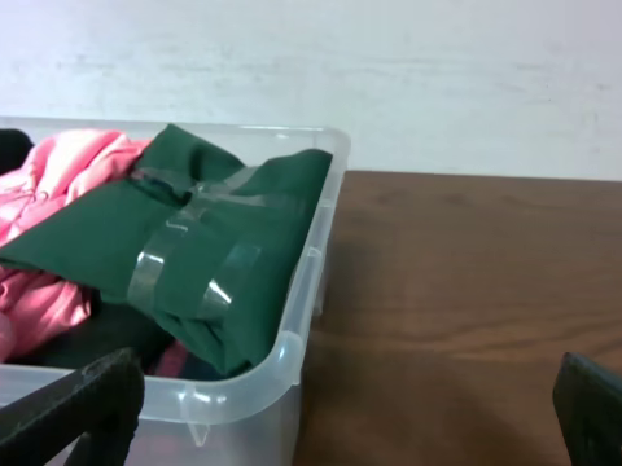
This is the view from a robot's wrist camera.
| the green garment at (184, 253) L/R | left |
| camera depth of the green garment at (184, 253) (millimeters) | 203 |
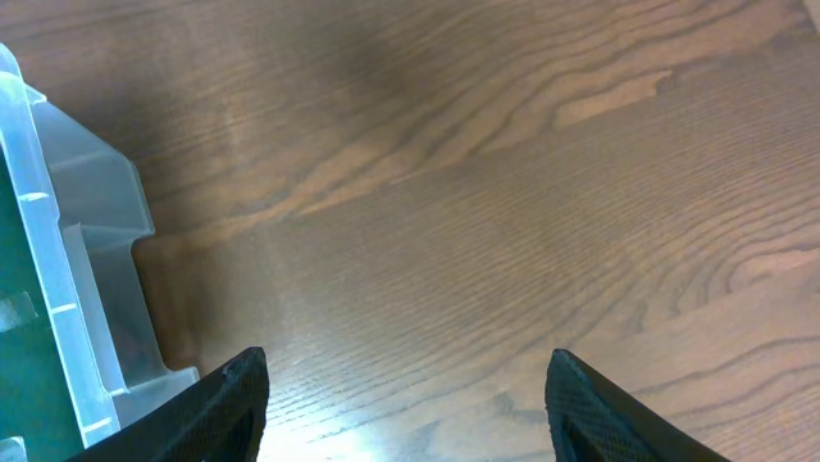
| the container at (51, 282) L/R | left |
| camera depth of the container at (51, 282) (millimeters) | 179 |
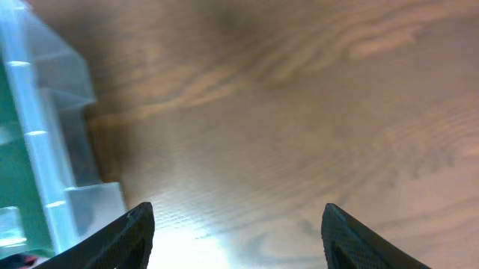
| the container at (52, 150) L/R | left |
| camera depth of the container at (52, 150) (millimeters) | 173 |
